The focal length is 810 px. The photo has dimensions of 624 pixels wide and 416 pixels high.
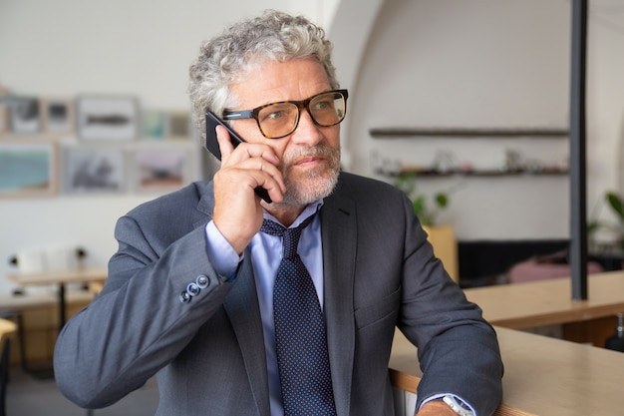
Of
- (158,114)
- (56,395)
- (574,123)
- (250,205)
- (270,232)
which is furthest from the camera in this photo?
(158,114)

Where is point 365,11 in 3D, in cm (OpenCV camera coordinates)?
(55, -204, 847)

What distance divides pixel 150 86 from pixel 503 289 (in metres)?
5.90

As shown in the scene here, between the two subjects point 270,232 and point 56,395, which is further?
point 56,395

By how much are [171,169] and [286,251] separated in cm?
720

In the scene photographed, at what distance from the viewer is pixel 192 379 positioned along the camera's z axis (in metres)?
1.73

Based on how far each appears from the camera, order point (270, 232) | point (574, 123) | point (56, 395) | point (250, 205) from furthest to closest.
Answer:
point (56, 395)
point (574, 123)
point (270, 232)
point (250, 205)

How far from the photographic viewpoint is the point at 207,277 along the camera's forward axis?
155 cm

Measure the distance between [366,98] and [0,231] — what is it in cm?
422

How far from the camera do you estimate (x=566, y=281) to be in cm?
399

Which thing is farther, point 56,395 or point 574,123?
point 56,395

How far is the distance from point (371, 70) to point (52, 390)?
4935mm

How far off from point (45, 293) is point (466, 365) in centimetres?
741

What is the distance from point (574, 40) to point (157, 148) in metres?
6.09

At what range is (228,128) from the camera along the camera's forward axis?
1812 millimetres

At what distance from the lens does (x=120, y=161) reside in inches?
340

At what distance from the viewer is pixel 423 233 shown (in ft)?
6.74

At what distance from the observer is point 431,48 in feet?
32.0

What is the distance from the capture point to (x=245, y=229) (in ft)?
5.20

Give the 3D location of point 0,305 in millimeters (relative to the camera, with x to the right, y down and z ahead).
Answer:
(-2896, 908, 7574)

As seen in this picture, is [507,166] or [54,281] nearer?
[54,281]

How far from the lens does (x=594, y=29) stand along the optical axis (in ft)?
35.2

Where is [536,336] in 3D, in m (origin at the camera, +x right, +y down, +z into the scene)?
(0.65, 0.37, 2.37)
